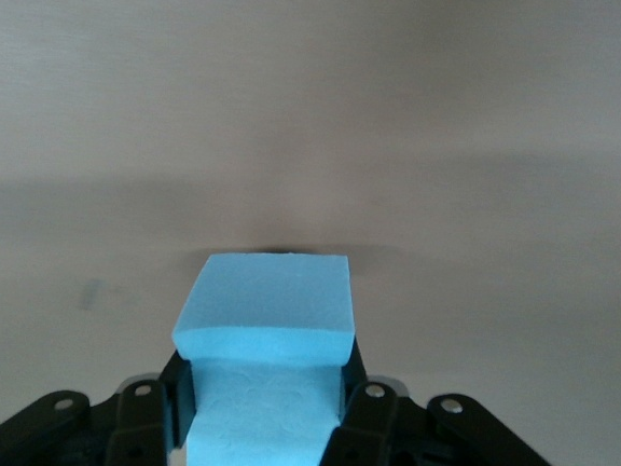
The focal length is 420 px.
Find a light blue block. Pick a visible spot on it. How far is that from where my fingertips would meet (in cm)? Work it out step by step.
Where the fingertips would meet: pixel (269, 369), depth ≈ 16.4 cm
Light blue block: pixel (264, 330), depth ≈ 13.3 cm
Ahead = object depth - fingertip depth = 13.3 - 16.4 = -3.1 cm
Right of the fingertips ≈ 0.0 cm
Down from the fingertips ≈ -2.4 cm
Total distance = sqrt(ahead^2 + right^2 + down^2) = sqrt((-3.1)^2 + 0.0^2 + (-2.4)^2) = 3.9 cm
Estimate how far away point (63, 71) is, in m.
0.19
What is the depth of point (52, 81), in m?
0.19
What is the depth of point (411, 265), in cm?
21.3
